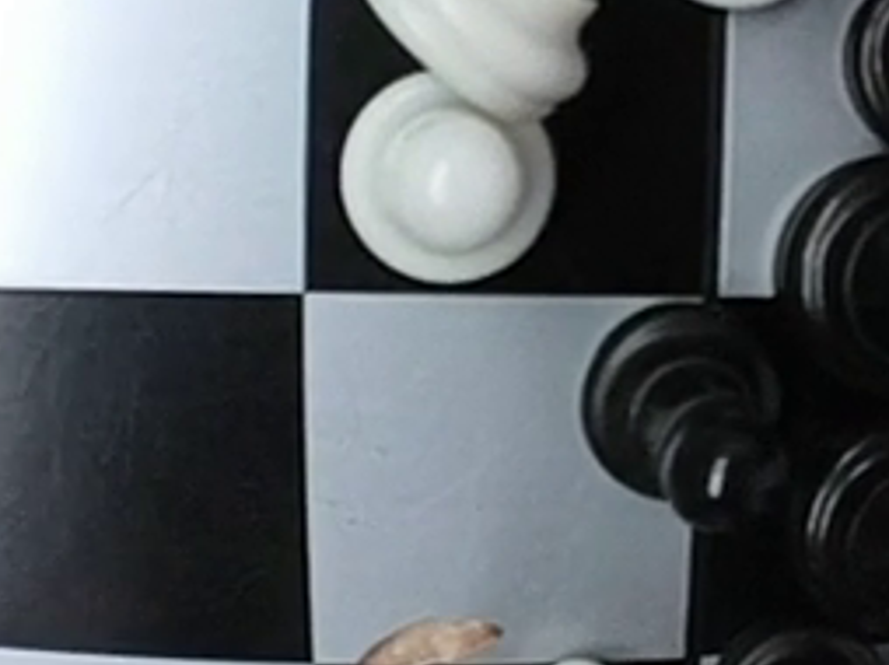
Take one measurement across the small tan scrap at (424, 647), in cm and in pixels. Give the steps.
True size ≈ 1.2 cm
Edges: (358, 660), (503, 633)
Apparent size = √((503 - 358)² + (660 - 633)²) = 147 px
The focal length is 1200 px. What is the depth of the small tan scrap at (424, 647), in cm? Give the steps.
Distance from the camera = focal length · true size / apparent size = 1200 · 1.2 / 147 = 9.8 cm
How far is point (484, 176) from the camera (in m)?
0.070
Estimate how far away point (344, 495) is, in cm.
9.4
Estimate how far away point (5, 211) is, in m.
0.088
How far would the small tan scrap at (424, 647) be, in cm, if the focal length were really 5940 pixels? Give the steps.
Distance from the camera = focal length · true size / apparent size = 5940 · 1.2 / 147 = 48.5 cm
